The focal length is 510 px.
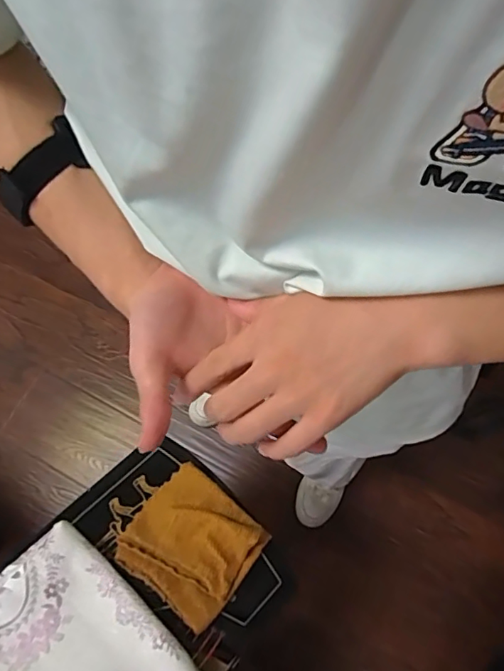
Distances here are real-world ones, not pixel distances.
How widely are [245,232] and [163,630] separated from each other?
0.513 metres

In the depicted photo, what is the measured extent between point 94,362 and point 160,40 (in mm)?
1204

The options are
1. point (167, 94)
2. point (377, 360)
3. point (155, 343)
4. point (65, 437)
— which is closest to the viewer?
point (167, 94)

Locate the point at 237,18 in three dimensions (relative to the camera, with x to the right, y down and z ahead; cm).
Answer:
(-0.5, -10.9, 17.7)

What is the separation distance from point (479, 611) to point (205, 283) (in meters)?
1.108

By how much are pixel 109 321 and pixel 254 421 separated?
1187mm

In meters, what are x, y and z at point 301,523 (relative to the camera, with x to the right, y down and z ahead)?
(0.113, 0.428, 1.149)

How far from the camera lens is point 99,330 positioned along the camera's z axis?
4.583ft

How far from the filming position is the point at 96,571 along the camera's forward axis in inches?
23.95

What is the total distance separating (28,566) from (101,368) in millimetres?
753

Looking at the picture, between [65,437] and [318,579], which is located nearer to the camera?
[318,579]

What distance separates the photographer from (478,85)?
0.526 feet

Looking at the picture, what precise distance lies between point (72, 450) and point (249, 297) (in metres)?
1.068

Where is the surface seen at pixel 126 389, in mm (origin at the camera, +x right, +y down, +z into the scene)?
(-318, 138, 1323)

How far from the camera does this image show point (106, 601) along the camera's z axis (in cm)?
59.9

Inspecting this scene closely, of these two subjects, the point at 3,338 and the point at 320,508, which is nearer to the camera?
the point at 320,508

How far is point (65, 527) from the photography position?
0.626 meters

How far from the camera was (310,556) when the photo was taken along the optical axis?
1.101 metres

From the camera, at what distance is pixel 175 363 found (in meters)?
0.315

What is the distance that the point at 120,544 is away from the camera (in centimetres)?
63.6

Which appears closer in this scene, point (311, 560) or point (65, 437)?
point (311, 560)

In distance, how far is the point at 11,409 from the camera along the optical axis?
4.228 feet

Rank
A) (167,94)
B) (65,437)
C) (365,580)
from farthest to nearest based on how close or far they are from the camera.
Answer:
1. (65,437)
2. (365,580)
3. (167,94)
